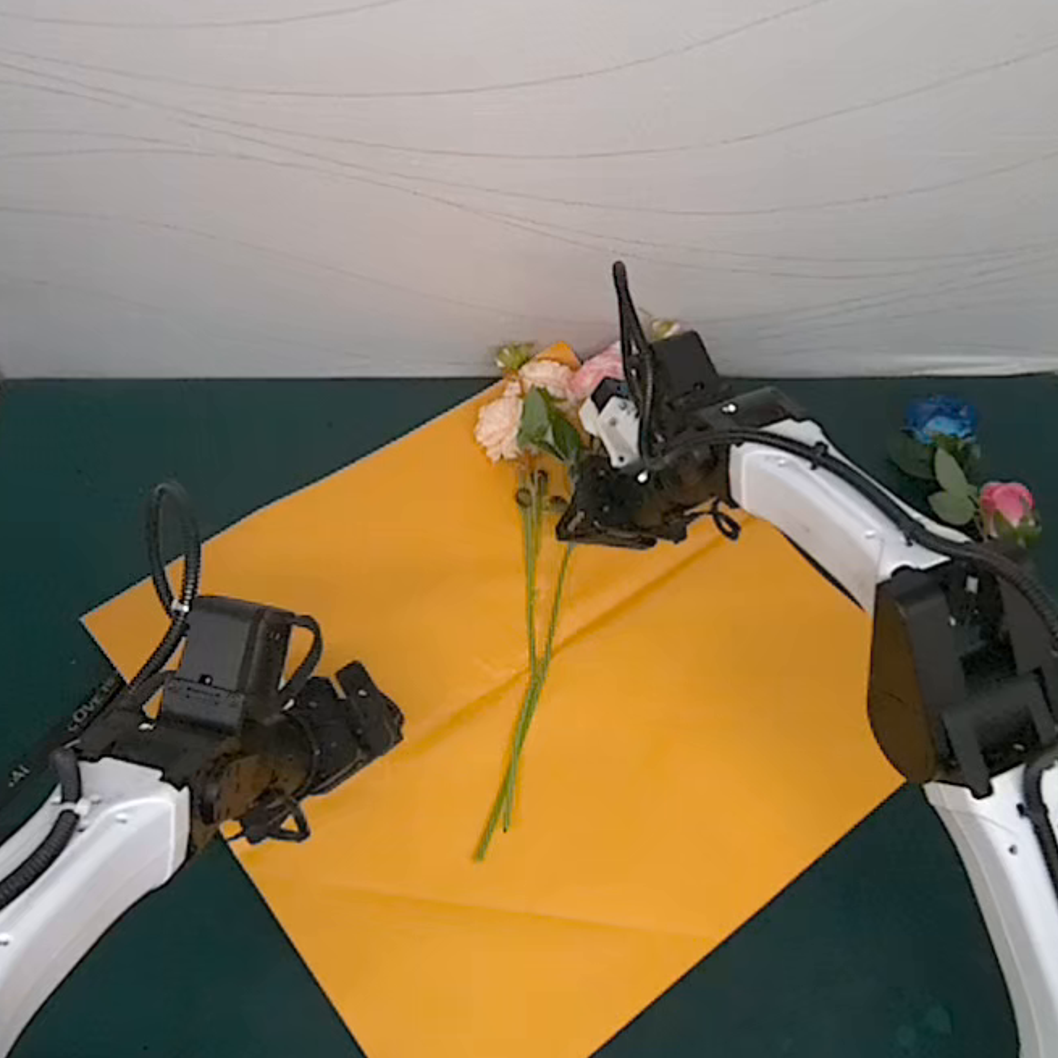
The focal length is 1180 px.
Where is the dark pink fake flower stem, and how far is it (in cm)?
(1010, 509), 108.7 cm
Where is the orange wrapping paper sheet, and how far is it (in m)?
(601, 750), 1.033 m
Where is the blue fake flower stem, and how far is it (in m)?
(939, 448), 1.147 m
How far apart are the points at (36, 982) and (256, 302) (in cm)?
81.1
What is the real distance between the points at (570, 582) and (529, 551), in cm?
5.8
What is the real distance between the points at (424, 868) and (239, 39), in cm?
68.6
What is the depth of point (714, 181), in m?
1.101
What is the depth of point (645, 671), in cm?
107.3
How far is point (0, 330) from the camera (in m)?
1.216
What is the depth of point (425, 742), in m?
0.980
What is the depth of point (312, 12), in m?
0.965
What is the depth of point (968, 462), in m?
1.150
